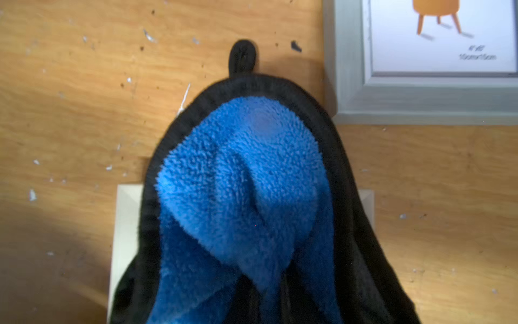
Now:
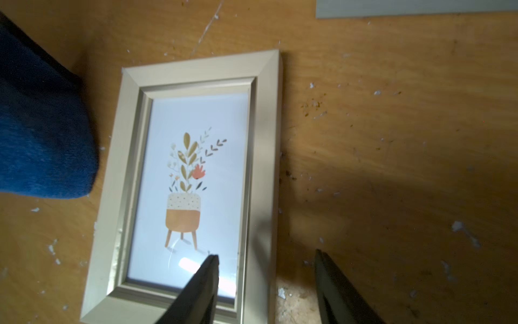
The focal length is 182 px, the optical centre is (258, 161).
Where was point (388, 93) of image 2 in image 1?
[413, 217]
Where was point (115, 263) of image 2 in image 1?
out of view
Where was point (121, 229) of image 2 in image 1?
out of view
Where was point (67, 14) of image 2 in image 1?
out of view
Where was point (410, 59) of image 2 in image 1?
[430, 175]
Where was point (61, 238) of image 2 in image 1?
out of view
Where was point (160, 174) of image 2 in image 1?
out of view
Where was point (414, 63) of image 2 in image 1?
[434, 180]
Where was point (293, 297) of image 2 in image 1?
out of view
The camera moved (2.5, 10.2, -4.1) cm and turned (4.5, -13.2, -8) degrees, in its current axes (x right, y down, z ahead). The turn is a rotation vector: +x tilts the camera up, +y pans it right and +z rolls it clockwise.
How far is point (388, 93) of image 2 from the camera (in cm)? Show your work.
Same point in image 1: (413, 217)
Lens distortion: small
Corrected for the turn = (413, 217) rotated by (-4.5, 13.2, 8) degrees = (499, 283)
Disparity in y = 283 − 93 = 190 px
Pixels from centre = 283 − 161 = 122 px
Depth = (focal length × move down − pixels from centre × move ahead) ÷ disparity = (182 × 10.2 − 122 × (-4.1)) ÷ 190 = (1856.4 − (-500.2)) ÷ 190 = 2356.6 ÷ 190 = 12.4 cm
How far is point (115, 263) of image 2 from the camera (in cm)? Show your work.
Same point in image 1: out of view, so can't triangulate
Depth ≈ 13.8 cm
